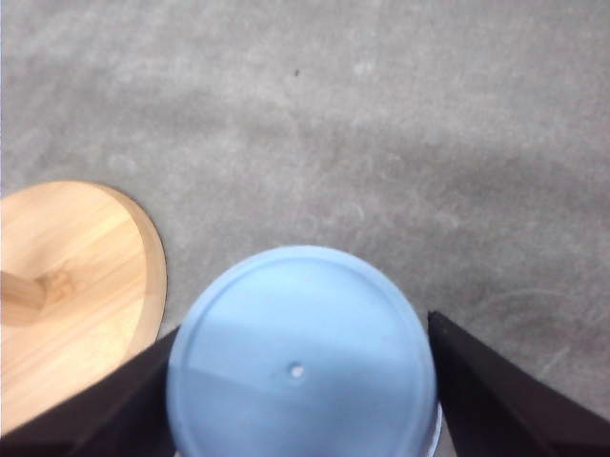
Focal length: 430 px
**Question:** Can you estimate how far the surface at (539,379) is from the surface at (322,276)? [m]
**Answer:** 0.13 meters.

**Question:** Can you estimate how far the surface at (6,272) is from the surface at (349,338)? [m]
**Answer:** 0.20 meters.

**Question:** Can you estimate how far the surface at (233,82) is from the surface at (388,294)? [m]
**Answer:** 0.21 meters.

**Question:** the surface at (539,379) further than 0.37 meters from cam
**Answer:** Nope.

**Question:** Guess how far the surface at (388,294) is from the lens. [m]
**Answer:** 0.10 meters.

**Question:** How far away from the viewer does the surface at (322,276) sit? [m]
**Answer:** 0.10 meters.

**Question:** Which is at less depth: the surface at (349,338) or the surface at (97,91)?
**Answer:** The surface at (349,338).

